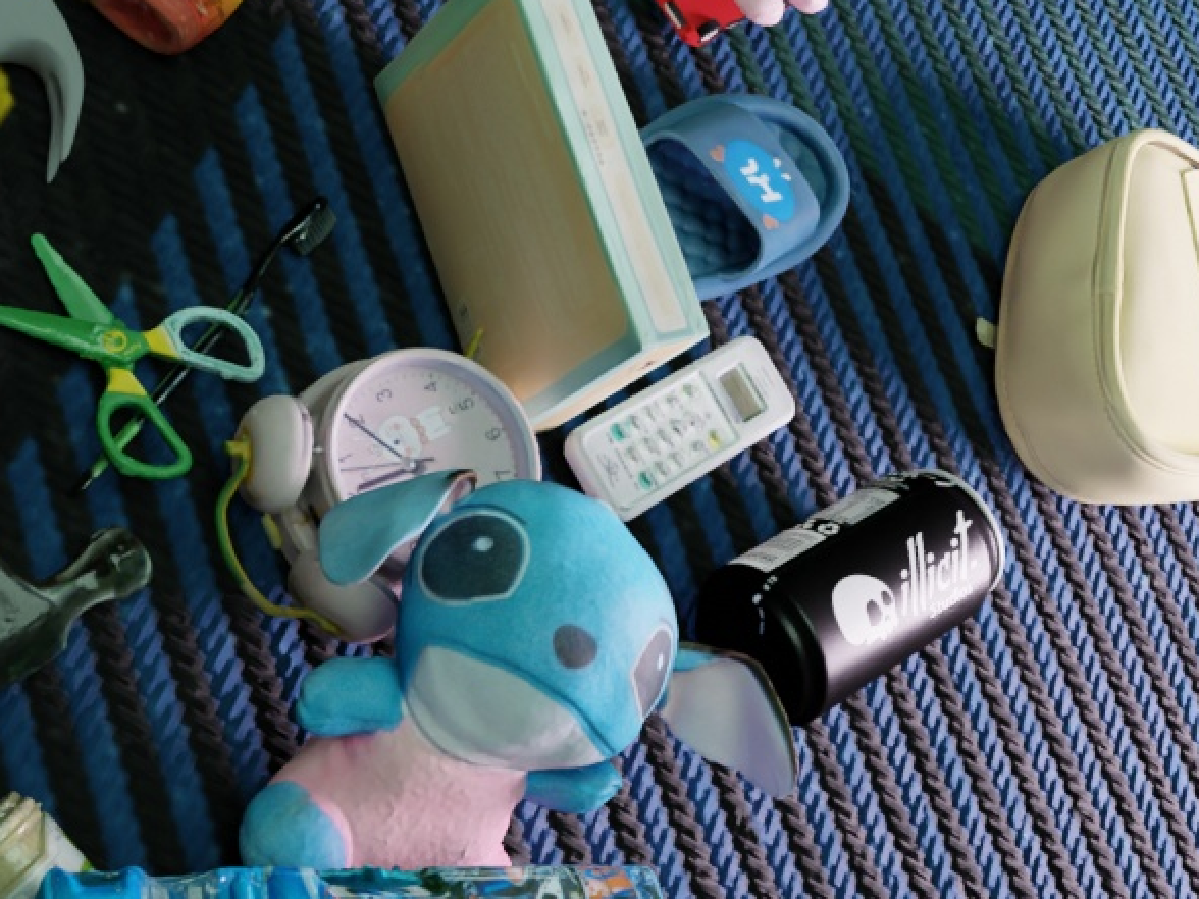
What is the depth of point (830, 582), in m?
0.856
